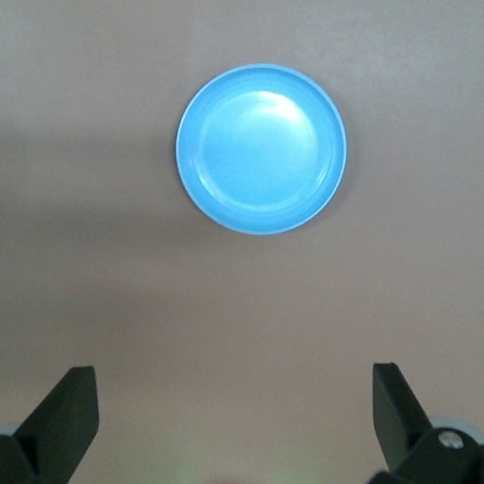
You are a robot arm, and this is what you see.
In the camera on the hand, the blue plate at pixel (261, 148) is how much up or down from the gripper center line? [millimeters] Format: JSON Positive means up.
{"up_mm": 77}
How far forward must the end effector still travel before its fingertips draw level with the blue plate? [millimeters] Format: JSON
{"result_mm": 408}
